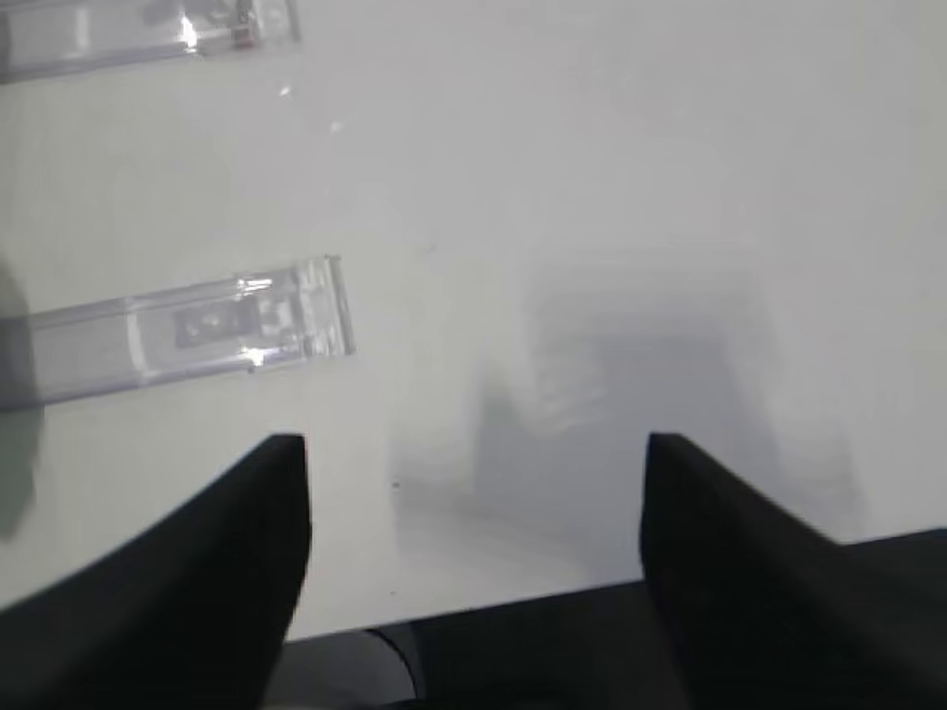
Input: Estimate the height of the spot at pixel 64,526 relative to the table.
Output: It's 0.0 inches up.
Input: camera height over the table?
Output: It's 10.8 inches up.
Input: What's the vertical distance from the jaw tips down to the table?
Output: I'd estimate 5.9 inches.
